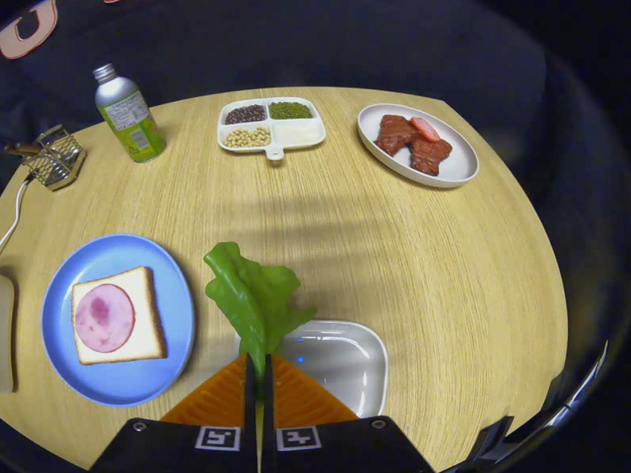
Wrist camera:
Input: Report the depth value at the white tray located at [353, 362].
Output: 209 millimeters
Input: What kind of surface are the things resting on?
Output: a light wooden tabletop
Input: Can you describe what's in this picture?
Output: A gripper with orange fingers holds a green leaf over a table set with a slice of bread on a blue plate, a divided dish of beans, a bottle, a grey tray and a plate of meat.
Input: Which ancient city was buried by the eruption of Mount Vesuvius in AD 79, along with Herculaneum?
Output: Pompeii
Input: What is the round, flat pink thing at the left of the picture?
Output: a slice of ham or sausage
